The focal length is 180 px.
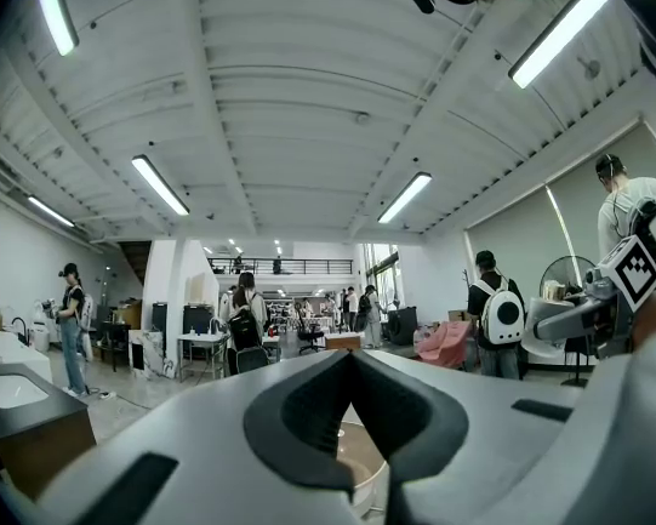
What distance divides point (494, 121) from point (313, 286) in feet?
18.530

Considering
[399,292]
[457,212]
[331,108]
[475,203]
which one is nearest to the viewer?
[331,108]

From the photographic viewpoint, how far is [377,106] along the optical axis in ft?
4.325

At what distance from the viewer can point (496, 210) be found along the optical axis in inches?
89.95

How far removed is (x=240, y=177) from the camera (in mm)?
2256

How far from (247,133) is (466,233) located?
4.041 metres

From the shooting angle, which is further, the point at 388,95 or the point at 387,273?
the point at 387,273

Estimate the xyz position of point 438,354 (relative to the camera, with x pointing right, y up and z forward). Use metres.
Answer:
(1.593, -1.379, 2.232)

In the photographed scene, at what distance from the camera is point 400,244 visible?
13.611 ft

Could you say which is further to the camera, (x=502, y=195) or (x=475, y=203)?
(x=475, y=203)

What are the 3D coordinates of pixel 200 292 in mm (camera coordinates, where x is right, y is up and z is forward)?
(-3419, -809, 4427)

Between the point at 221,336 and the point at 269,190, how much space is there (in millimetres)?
2666

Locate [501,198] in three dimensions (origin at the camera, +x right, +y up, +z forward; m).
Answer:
(2.839, 1.077, 2.146)

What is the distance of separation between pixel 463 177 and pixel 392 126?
153.4cm

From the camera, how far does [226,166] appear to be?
1.860 m

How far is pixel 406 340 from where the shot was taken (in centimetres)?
394.7

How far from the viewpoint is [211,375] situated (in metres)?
2.809

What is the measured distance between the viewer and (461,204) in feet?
9.457

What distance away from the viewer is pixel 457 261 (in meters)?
3.235

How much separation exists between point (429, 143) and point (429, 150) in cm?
11.8

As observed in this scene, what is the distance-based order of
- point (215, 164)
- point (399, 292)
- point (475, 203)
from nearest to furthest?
point (215, 164), point (475, 203), point (399, 292)

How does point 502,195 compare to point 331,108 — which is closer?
point 331,108

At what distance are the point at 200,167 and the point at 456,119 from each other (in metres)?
3.028
